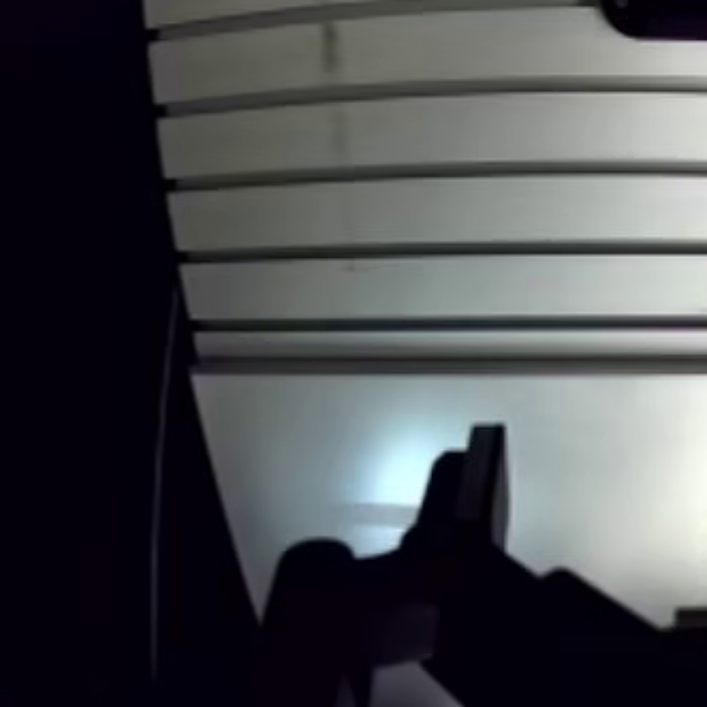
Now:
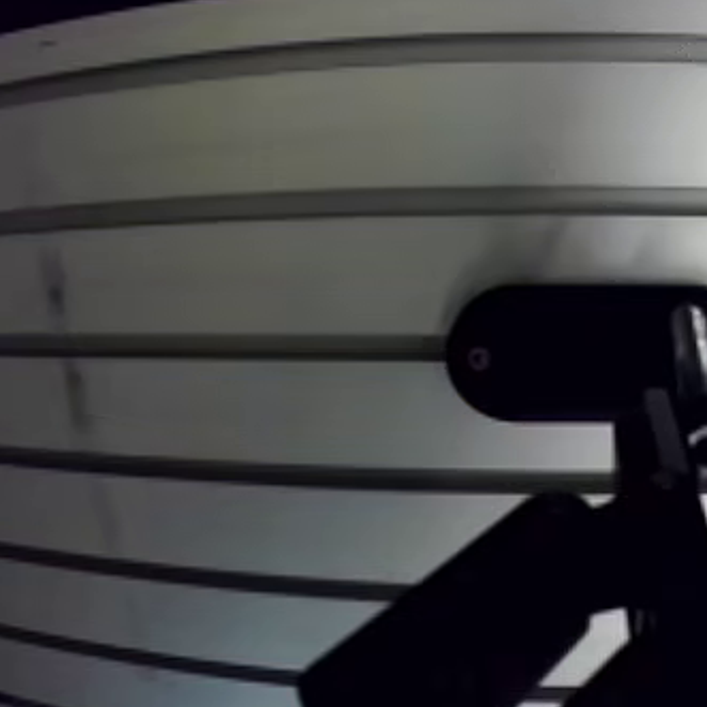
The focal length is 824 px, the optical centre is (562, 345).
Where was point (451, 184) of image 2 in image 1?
out of view
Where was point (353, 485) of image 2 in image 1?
[529, 90]
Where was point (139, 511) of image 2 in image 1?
[369, 125]
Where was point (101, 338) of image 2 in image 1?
[355, 5]
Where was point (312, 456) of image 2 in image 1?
[504, 70]
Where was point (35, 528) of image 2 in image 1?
[275, 154]
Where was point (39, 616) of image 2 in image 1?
[262, 232]
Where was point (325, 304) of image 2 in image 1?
out of view
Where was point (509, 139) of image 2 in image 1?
out of view
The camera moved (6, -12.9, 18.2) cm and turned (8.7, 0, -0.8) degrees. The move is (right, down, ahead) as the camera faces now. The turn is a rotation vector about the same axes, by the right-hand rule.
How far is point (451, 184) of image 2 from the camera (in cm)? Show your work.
Match in image 1: out of view, so can't triangulate
Depth ≈ 26.1 cm
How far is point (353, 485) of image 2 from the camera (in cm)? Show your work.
Match in image 1: (529, 90)
Lens distortion: too large to triangulate
Depth ≈ 29.5 cm
